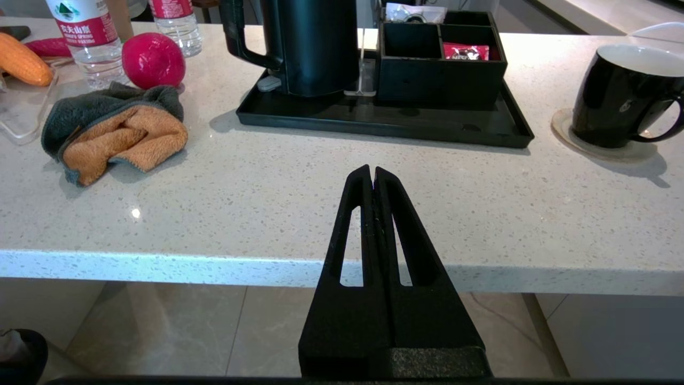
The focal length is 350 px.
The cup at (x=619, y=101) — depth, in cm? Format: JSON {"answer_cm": 37.2}
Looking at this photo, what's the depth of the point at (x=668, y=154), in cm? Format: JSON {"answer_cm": 40.8}
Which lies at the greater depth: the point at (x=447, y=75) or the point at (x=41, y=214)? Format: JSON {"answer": "point at (x=447, y=75)"}
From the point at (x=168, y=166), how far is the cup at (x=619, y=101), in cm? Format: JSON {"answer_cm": 49.9}
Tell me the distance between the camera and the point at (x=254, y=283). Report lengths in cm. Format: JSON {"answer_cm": 31.0}
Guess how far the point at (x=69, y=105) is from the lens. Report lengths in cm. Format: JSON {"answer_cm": 36.3}
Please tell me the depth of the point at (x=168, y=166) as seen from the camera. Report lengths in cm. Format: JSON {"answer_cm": 37.8}
